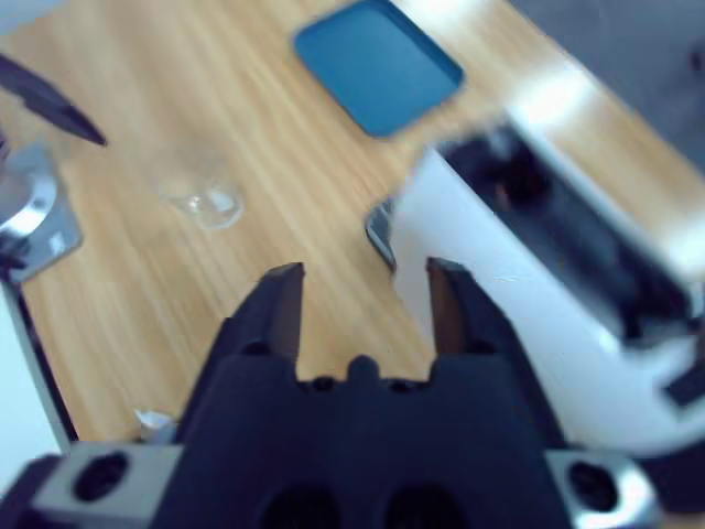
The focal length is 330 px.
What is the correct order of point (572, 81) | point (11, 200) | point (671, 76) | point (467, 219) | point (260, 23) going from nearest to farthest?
point (467, 219) → point (11, 200) → point (572, 81) → point (260, 23) → point (671, 76)

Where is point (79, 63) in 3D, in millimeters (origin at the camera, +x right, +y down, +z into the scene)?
(-436, -336, 487)

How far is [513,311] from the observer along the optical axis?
0.578ft

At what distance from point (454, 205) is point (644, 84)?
1813 millimetres

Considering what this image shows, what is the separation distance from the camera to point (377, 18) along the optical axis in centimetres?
48.8

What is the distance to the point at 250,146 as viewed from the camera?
43.9 cm

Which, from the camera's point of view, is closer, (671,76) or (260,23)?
(260,23)

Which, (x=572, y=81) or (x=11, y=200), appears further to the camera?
(x=572, y=81)

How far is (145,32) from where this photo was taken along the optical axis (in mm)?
497

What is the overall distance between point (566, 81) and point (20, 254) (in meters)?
0.76

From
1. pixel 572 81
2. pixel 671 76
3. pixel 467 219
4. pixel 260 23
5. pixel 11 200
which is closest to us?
pixel 467 219

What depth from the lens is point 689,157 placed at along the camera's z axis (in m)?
1.25

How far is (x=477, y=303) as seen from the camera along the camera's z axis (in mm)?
84

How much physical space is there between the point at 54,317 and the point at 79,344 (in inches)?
2.00

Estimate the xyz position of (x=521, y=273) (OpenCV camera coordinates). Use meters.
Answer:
(0.082, -0.003, 0.168)

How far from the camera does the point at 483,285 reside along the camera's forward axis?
18.3 cm

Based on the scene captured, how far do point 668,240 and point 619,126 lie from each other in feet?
0.54

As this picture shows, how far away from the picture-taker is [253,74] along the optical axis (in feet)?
1.54

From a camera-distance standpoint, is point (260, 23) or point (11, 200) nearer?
point (11, 200)

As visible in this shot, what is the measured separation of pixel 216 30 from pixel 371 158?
12.97 inches

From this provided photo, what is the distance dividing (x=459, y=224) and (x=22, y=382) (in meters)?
0.52

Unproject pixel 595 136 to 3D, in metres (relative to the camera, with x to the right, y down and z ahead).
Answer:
(0.307, -0.190, 0.426)

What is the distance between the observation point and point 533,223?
16.9 centimetres
